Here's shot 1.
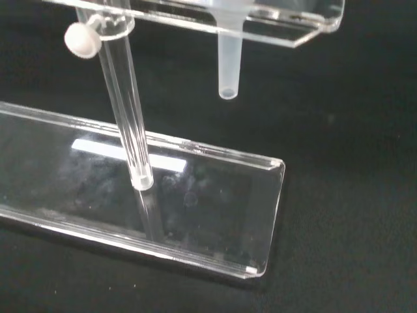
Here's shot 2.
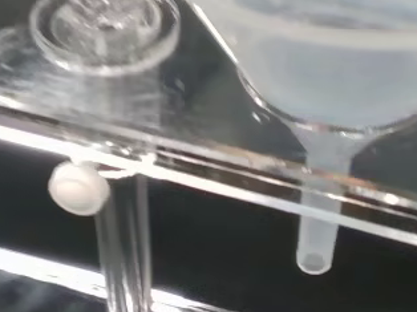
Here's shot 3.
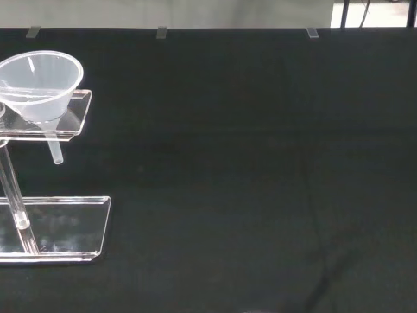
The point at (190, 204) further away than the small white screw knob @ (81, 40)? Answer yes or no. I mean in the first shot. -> Yes
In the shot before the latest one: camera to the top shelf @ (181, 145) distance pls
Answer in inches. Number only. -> 6.6
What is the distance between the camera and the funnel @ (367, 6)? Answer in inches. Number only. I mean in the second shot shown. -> 7.5
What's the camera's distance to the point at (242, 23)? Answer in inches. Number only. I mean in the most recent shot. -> 56.7
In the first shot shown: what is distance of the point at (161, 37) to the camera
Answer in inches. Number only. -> 16.3
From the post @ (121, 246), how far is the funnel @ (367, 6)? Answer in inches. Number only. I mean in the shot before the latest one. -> 4.0
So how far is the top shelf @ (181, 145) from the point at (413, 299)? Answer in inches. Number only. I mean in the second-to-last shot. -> 8.8
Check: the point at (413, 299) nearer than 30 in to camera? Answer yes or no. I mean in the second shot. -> Yes
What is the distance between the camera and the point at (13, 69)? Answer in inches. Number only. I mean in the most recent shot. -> 20.9
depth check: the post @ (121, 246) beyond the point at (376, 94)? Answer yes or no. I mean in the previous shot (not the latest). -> Yes
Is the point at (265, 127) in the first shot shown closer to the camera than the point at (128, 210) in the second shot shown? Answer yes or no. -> No
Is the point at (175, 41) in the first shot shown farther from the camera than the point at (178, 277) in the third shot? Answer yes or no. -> No
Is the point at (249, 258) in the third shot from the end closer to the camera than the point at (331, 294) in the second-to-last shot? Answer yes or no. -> Yes
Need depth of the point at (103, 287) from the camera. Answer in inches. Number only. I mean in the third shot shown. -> 23.3
